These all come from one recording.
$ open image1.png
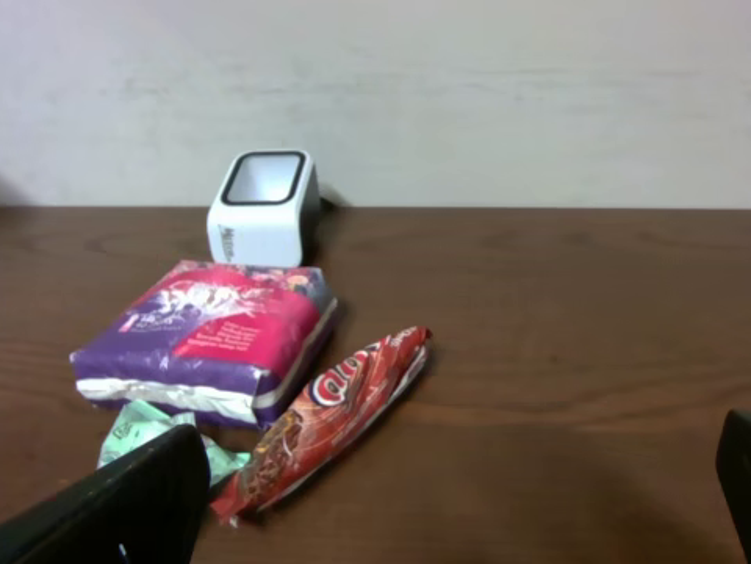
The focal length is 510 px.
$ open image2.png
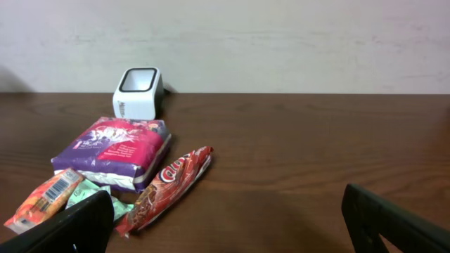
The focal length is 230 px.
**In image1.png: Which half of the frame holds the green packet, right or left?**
Left

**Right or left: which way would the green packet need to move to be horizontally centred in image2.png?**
Right

